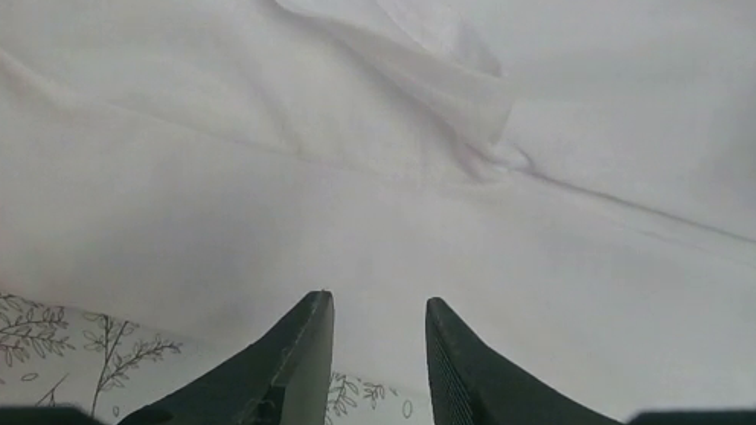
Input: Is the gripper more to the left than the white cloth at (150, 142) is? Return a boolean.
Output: False
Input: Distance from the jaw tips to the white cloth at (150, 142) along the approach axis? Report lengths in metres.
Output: 0.084 meters in the pointing direction.
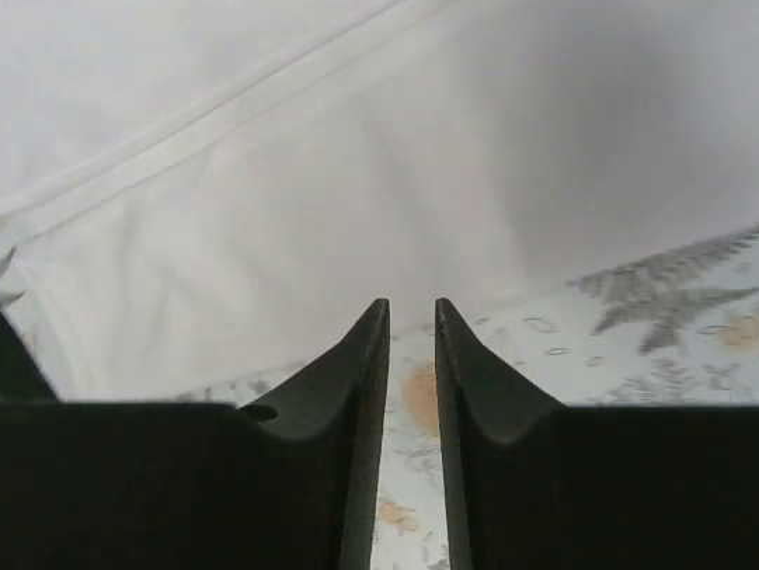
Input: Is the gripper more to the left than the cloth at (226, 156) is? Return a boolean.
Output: False
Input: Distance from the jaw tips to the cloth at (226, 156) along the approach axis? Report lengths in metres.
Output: 0.104 meters in the pointing direction.
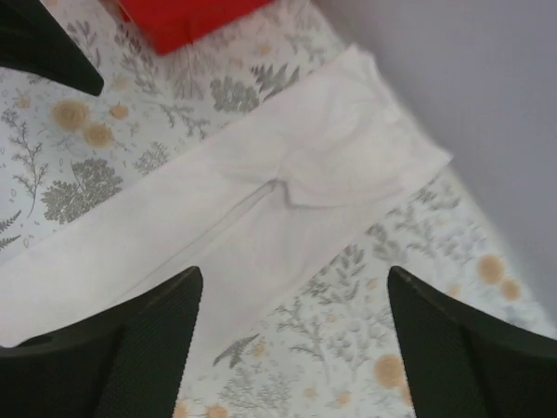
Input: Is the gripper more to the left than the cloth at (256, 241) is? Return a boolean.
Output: False
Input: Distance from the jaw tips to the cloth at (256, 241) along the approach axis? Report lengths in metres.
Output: 0.192 meters in the pointing direction.
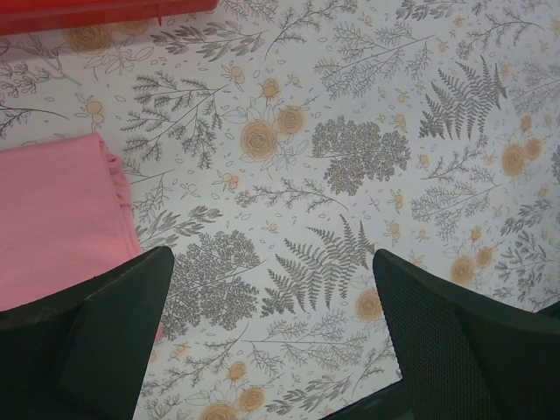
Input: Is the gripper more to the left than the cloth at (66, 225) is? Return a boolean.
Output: False
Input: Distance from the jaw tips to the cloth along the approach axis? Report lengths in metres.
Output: 0.096 meters in the pointing direction.
